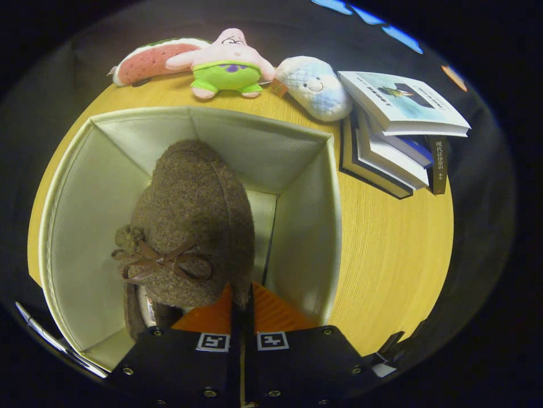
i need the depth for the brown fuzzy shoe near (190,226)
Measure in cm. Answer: 11.1 cm
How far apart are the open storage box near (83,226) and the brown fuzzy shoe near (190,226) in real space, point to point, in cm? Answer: 10.1 cm
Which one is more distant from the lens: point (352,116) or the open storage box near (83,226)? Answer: point (352,116)
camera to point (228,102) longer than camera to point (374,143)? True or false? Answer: true
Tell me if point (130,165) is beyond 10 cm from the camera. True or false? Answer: true
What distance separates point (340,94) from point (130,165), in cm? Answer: 33.9 cm
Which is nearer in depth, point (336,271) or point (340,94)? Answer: point (336,271)
